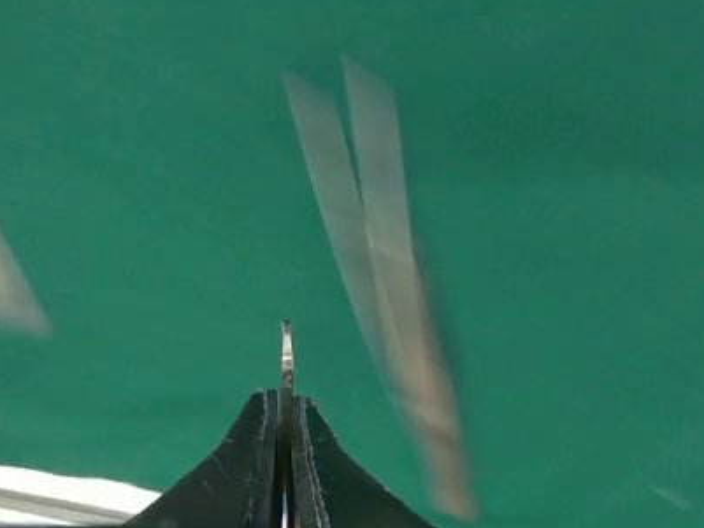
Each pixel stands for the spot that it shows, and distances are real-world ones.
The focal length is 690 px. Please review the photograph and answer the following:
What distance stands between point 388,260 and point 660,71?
8.8cm

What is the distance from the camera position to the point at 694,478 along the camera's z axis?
22.7 centimetres

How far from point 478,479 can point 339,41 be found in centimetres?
16.3

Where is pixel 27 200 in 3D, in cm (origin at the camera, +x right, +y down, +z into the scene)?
(-11.6, -2.3, 23.9)

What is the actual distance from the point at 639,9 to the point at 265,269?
0.127 meters

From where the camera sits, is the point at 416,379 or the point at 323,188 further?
the point at 416,379

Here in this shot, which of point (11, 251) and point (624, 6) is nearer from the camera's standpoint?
point (624, 6)

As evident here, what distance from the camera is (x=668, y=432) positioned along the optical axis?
0.222m

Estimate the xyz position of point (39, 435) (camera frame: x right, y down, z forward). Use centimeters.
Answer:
(-14.7, 8.1, 30.8)

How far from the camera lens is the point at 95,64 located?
0.205 m

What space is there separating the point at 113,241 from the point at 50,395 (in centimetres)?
9.7

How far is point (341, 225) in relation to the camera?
0.215 metres

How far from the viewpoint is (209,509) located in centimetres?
8.1

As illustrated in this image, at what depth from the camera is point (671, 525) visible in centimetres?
23.8

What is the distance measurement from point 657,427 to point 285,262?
0.130m

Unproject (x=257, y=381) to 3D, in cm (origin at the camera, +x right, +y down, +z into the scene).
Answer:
(-3.6, 4.5, 25.8)

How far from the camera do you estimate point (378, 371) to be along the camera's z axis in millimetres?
241

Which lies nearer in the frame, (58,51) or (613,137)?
(613,137)

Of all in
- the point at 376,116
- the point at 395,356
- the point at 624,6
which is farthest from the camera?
the point at 395,356

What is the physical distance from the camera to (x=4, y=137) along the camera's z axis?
227 millimetres

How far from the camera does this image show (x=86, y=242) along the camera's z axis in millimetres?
243

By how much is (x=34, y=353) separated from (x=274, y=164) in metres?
0.149

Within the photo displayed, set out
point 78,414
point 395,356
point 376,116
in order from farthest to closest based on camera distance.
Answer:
point 78,414, point 395,356, point 376,116
